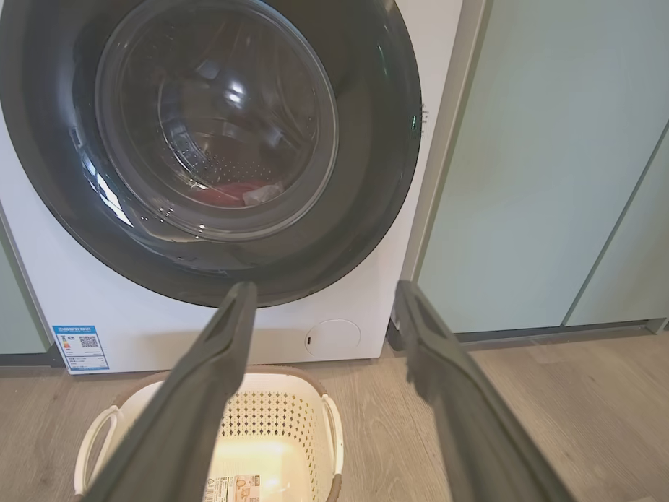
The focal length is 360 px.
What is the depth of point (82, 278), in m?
0.562
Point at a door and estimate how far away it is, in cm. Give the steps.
Position in the image: (381, 144)
Opposite edges: (16, 153), (417, 153)
Span in pixels = 417 - 16 = 401 px
Actual span ≈ 49.6 cm
Depth = focal length · actual span / span in pixels = 360 · 49.6 / 401 = 44.5 cm
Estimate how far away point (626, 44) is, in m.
0.527
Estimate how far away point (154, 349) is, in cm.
66.3
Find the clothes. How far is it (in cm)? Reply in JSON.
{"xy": [230, 194], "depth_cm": 54.4}
